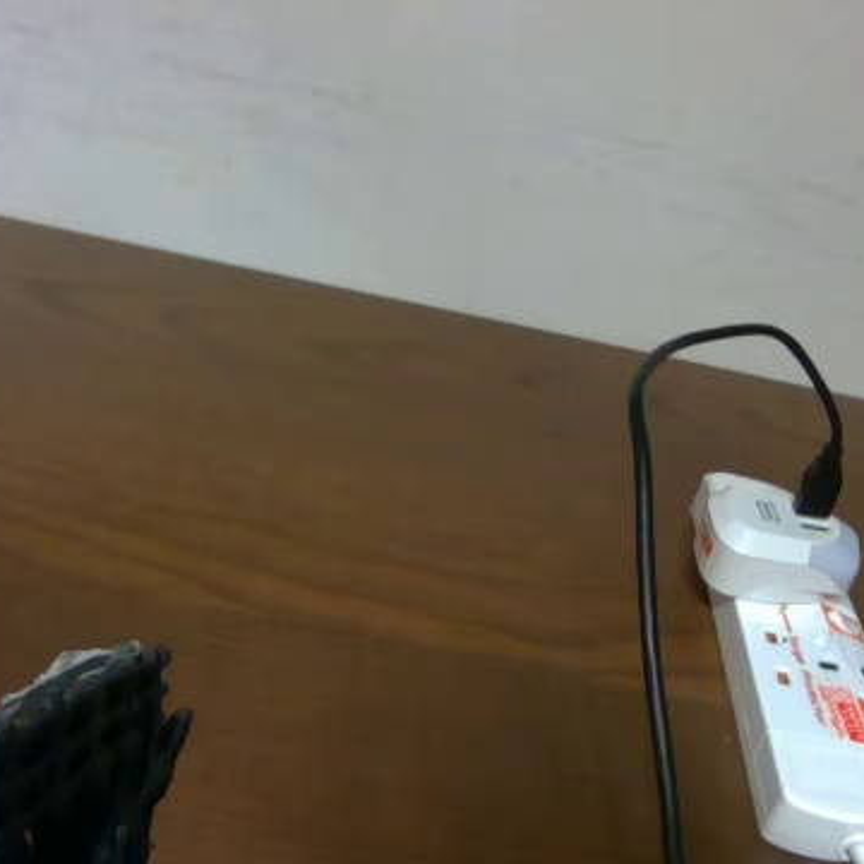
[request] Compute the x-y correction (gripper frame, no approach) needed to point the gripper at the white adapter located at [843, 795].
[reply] Right by 10.5 centimeters, down by 15.3 centimeters.
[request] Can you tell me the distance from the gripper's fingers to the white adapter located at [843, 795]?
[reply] 22.0 centimeters.
